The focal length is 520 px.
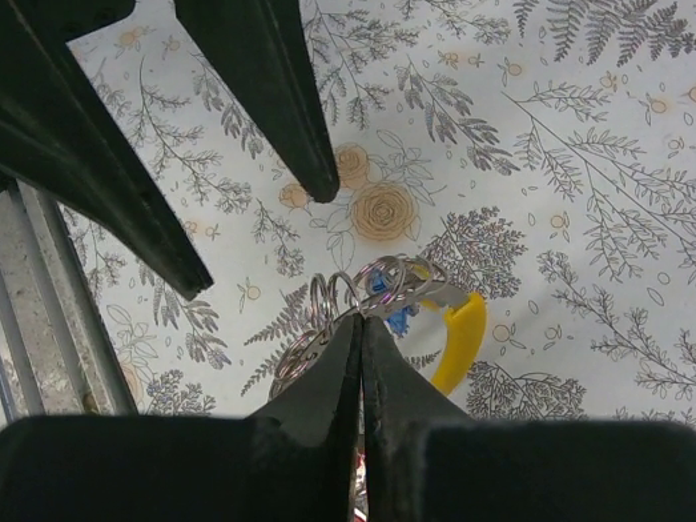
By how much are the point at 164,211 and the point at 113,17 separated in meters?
0.073

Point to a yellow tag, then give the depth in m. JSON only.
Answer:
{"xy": [465, 328], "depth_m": 0.198}

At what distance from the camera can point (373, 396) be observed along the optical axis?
0.297 ft

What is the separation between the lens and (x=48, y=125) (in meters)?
0.097

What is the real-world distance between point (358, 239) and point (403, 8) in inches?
6.84

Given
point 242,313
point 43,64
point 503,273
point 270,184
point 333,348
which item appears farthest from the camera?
point 270,184

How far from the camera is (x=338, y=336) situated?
125mm

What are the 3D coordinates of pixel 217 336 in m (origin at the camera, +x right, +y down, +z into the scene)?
(-0.076, 0.044, 0.307)

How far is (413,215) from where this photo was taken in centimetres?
30.8

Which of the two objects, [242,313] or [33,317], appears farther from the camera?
[33,317]

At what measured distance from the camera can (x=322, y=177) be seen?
136mm

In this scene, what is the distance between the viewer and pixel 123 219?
110 mm

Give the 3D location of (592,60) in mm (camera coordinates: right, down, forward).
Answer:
(154, -126, 320)

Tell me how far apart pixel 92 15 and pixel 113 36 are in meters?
0.304

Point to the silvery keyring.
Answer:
(381,285)

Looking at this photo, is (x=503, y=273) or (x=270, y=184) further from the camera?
(x=270, y=184)

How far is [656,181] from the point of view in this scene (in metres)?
0.287

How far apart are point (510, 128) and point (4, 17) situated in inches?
10.96

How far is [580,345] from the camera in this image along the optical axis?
266mm
